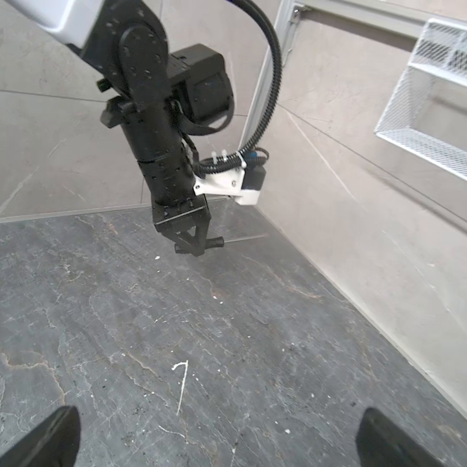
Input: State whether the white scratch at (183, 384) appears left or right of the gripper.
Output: Left, judging by the image.
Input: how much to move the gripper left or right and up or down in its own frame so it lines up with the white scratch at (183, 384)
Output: Move 1.8 inches left and 8.6 inches down.
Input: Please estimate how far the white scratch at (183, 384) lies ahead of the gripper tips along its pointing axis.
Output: Around 7.8 inches forward.
